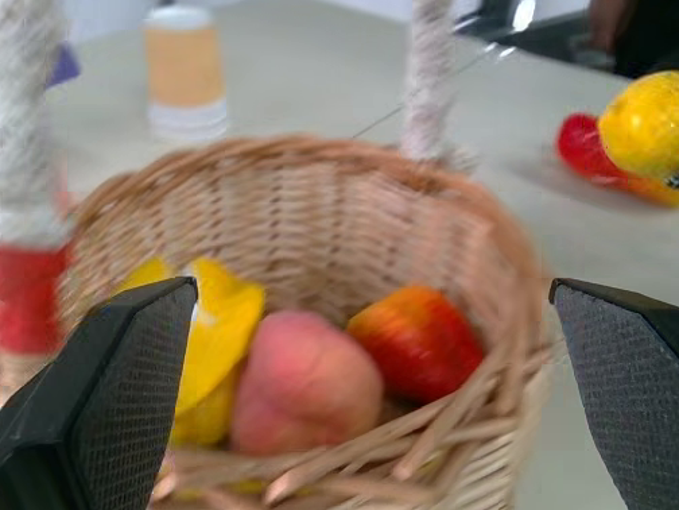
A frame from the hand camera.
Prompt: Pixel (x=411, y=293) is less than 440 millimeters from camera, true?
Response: yes

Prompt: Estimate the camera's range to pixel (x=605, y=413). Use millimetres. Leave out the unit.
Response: 86

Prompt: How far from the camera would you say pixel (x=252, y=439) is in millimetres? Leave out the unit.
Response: 202

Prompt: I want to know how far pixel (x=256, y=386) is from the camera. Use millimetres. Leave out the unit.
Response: 208

